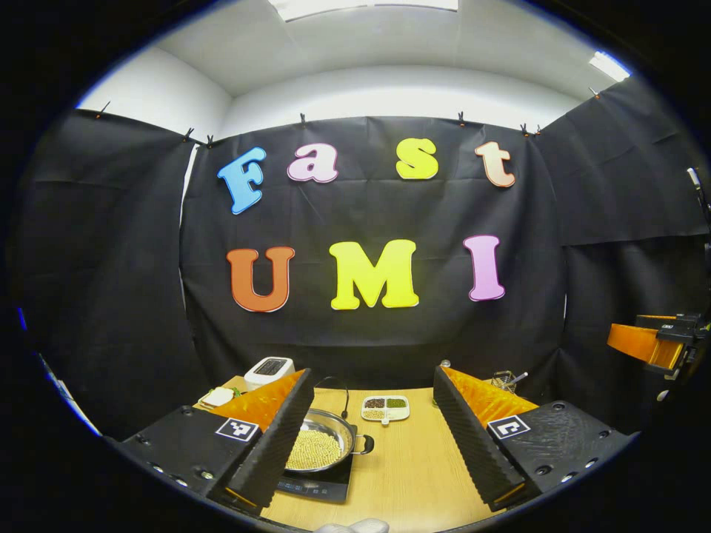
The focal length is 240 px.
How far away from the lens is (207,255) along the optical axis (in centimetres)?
94.0

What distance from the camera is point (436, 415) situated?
56.2 cm

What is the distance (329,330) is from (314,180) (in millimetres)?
707

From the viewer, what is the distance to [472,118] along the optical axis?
35.66 inches

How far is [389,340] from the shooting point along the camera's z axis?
87.4 centimetres

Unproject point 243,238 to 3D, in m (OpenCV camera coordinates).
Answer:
(-0.490, -0.137, 0.946)

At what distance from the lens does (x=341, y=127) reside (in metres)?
0.950

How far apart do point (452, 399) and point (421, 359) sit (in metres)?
0.863

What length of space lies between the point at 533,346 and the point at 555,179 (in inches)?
35.95

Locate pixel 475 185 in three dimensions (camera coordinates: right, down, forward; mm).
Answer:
(511, -404, 875)

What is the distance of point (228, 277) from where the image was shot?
3.053ft

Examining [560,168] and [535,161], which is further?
[535,161]

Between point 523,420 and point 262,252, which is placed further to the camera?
point 262,252

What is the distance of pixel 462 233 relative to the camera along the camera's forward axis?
2.889 ft

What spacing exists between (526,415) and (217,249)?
1.136 metres

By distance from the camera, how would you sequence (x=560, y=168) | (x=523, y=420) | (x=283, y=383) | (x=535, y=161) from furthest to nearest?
(x=535, y=161), (x=560, y=168), (x=283, y=383), (x=523, y=420)

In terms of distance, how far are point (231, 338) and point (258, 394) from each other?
3.250ft

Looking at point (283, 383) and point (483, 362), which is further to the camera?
point (483, 362)

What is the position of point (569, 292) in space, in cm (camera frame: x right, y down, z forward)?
(94.7, 12.9, 72.8)

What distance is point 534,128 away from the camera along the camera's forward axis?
0.852 m

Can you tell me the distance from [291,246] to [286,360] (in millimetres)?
499

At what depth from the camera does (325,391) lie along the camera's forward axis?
2.547 feet

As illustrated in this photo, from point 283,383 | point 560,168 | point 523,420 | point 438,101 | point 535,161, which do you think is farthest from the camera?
point 438,101
